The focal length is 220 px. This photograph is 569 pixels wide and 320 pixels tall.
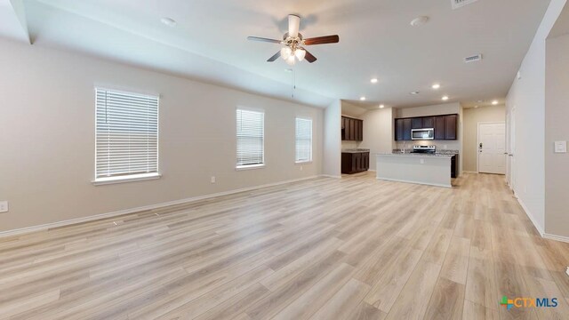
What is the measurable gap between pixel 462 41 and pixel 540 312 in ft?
11.6

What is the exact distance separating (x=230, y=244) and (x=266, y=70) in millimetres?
3567

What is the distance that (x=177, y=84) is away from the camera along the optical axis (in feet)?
14.3

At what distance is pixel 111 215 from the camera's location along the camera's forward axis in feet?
11.9

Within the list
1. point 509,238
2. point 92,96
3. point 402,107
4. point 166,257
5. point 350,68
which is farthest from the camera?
point 402,107

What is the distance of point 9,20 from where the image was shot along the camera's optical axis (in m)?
2.45

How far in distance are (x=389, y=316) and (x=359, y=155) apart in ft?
26.3

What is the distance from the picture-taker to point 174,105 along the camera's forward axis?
4348mm

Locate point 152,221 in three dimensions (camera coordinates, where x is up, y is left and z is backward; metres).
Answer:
(-0.94, 2.02, -3.38)

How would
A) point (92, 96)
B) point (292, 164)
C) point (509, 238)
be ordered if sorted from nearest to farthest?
point (509, 238) → point (92, 96) → point (292, 164)

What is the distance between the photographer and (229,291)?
1.78 metres

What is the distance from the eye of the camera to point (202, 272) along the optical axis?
6.68 ft

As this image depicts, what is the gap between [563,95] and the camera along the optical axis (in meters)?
2.57

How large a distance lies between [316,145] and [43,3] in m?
6.79

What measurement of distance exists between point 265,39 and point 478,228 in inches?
151

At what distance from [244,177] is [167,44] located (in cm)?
323

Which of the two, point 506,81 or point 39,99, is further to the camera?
point 506,81

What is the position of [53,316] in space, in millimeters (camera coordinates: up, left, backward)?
(-1070, 1573, -1509)

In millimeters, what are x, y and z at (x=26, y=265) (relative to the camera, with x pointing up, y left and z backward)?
(-1030, 2526, -2164)

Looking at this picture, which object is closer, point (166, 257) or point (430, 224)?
point (166, 257)

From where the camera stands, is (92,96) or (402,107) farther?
(402,107)

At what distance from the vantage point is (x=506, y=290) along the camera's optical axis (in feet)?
5.81

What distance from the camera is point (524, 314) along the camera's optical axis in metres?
1.53
